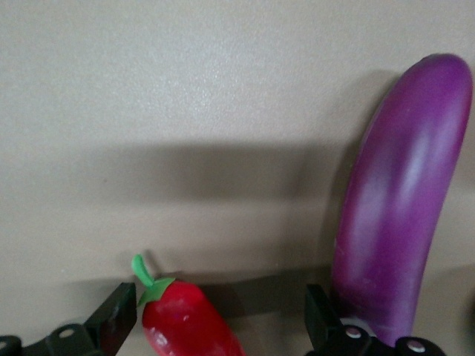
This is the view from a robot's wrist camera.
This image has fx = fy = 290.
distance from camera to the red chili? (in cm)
13.1
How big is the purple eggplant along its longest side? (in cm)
11.9
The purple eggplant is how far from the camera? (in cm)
11.4
